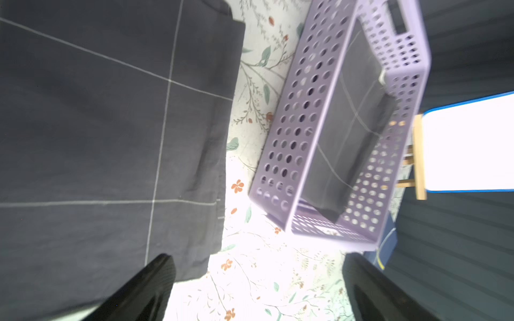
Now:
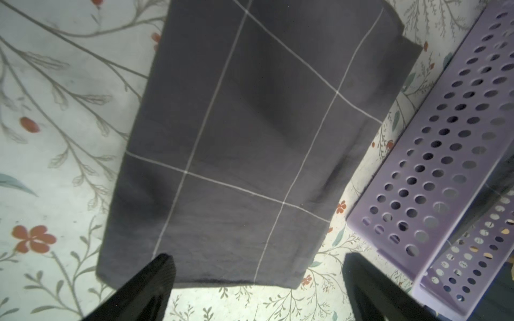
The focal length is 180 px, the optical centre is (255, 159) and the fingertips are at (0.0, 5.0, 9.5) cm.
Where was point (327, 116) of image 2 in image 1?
[169, 106]
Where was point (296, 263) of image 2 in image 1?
[191, 253]
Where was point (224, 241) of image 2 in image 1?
[84, 260]
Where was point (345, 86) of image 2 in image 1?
[177, 73]
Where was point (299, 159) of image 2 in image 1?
[153, 155]
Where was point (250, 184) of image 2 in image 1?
[97, 194]
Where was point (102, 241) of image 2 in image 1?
out of view
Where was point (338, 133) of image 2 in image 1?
[193, 120]
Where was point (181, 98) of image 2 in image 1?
out of view
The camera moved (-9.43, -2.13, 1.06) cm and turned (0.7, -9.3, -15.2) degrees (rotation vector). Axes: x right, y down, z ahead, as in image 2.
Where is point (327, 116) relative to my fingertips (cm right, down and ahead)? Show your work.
Same point in image 1: (169, 106)
Lens distortion: small
With the camera's turn undone = (169, 106) rotated by (-0.7, 9.3, 15.2) degrees = (218, 95)
Shift in x = 218 - 327 = -109 px
Pixels from centre = 218 - 255 = -37 px
Depth = (focal length * move right - pixels from centre * move ahead) / shift = (180 * (-9.43) - (-37) * 1.06) / (-109) = (-1697.4 - (-39.22)) / (-109) = -1658.18 / (-109) = 15.2 cm
Right of the camera ≈ 6.0 cm
Down from the camera ≈ -3.4 cm
Offset = (right, down, depth) - fingertips = (6.0, -3.4, 15.2) - (0.0, 5.0, 9.5) = (6.0, -8.4, 5.7) cm
Is that point where the fingertips would close? no
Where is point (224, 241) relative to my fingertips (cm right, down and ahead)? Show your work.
Same point in image 1: (84, 260)
Lens distortion: small
With the camera's turn undone = (84, 260) rotated by (-0.7, 9.3, 15.2) degrees = (115, 211)
Shift in x = 115 - 224 = -109 px
Pixels from centre = 115 - 255 = -140 px
Depth = (focal length * move right - pixels from centre * move ahead) / shift = (180 * (-9.43) - (-140) * 1.06) / (-109) = (-1697.4 - (-148.4)) / (-109) = -1549 / (-109) = 14.2 cm
Right of the camera ≈ -2.5 cm
Down from the camera ≈ 6.0 cm
Offset = (right, down, depth) - fingertips = (-2.5, 6.0, 14.2) - (0.0, 5.0, 9.5) = (-2.5, 1.0, 4.7) cm
Is that point where the fingertips would close? no
